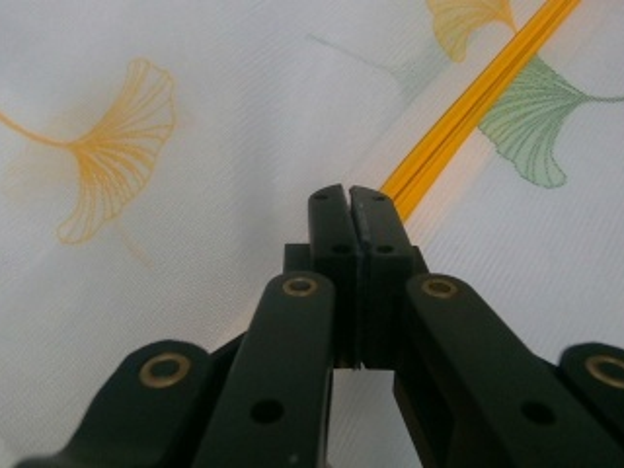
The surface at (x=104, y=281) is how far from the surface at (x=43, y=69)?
7.1 centimetres
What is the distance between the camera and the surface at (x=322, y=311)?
6.7 centimetres
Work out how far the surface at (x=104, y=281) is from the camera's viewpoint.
11.3 centimetres
